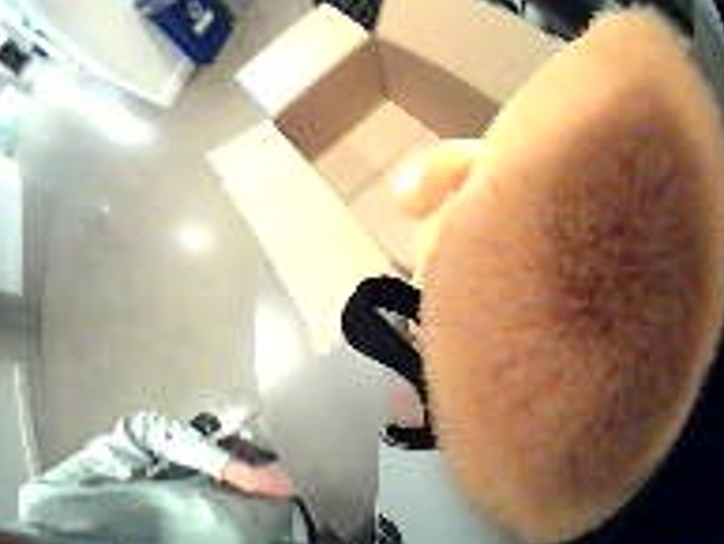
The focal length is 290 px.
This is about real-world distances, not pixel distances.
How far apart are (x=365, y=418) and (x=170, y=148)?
6.890 ft

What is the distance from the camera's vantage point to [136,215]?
5.187ft

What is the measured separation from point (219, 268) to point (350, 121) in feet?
4.039

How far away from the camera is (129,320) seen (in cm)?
146.6

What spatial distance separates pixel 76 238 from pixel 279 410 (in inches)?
99.50

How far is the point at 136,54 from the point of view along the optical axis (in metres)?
1.274

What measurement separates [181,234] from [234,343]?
74.2cm

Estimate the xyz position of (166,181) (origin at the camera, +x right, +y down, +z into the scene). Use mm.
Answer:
(-1291, -569, 1589)

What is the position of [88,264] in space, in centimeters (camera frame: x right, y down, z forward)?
(-202.4, 8.6, 158.9)

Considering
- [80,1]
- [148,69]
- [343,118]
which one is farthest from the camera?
[148,69]

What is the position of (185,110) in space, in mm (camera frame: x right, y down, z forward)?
(-1273, -1195, 1663)

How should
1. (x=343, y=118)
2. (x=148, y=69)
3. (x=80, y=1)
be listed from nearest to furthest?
(x=343, y=118)
(x=80, y=1)
(x=148, y=69)

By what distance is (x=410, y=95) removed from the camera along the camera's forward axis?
445 mm

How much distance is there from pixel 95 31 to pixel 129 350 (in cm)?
225.8

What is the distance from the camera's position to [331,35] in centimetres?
34.4

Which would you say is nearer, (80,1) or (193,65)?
(80,1)

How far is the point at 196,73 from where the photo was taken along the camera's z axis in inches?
67.27

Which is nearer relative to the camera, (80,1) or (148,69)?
(80,1)

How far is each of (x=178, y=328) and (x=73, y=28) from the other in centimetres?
216.0

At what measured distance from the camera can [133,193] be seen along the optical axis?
5.300 ft

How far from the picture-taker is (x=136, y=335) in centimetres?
144.5

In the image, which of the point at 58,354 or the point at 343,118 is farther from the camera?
the point at 58,354

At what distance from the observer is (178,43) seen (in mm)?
1421
